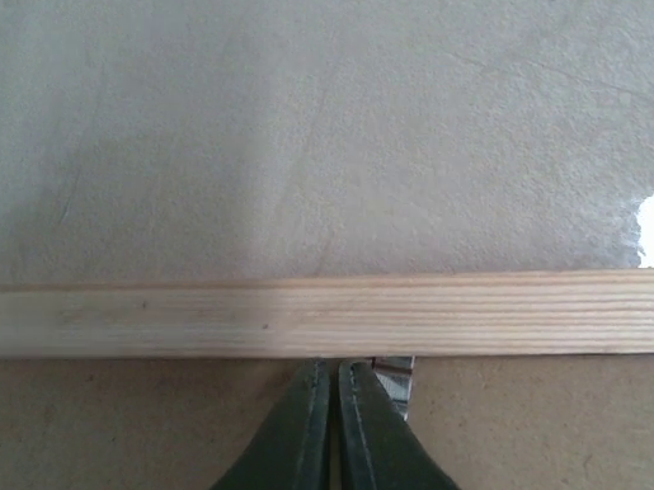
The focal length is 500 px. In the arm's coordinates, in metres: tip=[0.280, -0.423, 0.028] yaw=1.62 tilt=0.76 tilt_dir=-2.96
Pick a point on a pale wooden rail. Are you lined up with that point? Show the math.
Pale wooden rail: pixel (615, 311)
Going straight down, the gripper lands at: (334, 394)
Error right in the image ≈ 0.057 m
Error up in the image ≈ 0.015 m
Image right, in the arm's axes = (cos(yaw), sin(yaw)) = (cos(1.62), sin(1.62)) = (-0.049, 0.999)
Image up, in the arm's axes = (-sin(yaw), cos(yaw)) = (-0.999, -0.049)
Move = error right × image right + error up × image up = 0.057 × (-0.049, 0.999) + 0.015 × (-0.999, -0.049) = (-0.018, 0.056) m
New position = tip + move = (0.280, -0.423) + (-0.018, 0.056) = (0.262, -0.367) m
Length of the move = √((-0.018)² + 0.056²) = 0.059 m
Lined up (within 0.02 m)? 0.059 ≥ 0.02, so no
